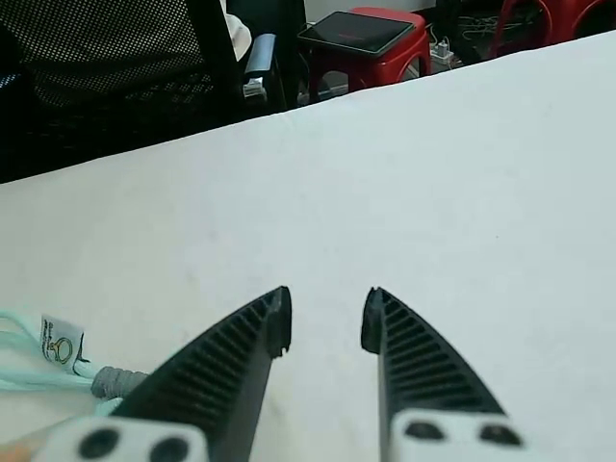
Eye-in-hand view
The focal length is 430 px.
Q: Give me the range from the camera to the spot at pixel x=583, y=200. In mm, please.
A: By my estimate, the spot at pixel x=583, y=200 is 271 mm from the camera.
Q: Between the spot at pixel x=269, y=224 and the spot at pixel x=84, y=268, how far is it, in mm?
A: The 3D distance between the spot at pixel x=84, y=268 and the spot at pixel x=269, y=224 comes to 117 mm.
Q: Estimate the camera's range to the spot at pixel x=192, y=330. In mm, please.
A: The distance from the camera to the spot at pixel x=192, y=330 is 232 mm.
